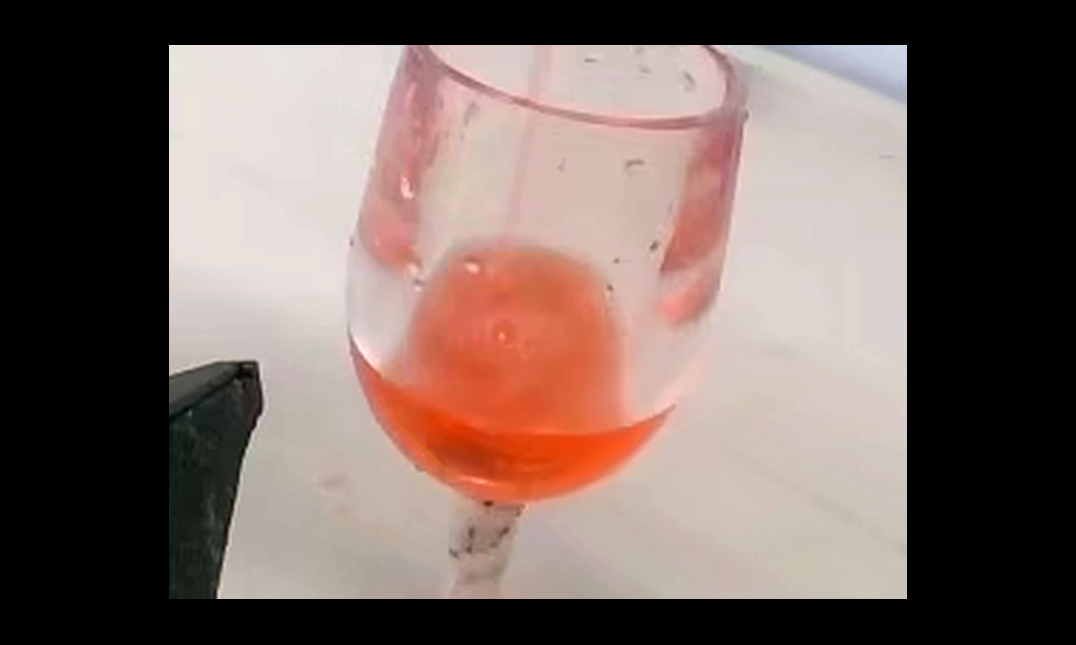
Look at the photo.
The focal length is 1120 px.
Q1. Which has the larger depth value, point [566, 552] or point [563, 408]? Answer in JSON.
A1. {"value": "point [566, 552]"}

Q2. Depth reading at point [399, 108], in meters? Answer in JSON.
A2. {"value_m": 0.199}

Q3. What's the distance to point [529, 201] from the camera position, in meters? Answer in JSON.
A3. {"value_m": 0.190}

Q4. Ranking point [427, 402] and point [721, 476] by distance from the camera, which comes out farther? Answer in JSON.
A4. {"value": "point [721, 476]"}

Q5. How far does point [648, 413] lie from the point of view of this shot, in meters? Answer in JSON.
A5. {"value_m": 0.226}

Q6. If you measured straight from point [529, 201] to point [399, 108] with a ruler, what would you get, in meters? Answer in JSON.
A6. {"value_m": 0.031}

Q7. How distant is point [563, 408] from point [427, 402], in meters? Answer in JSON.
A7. {"value_m": 0.026}

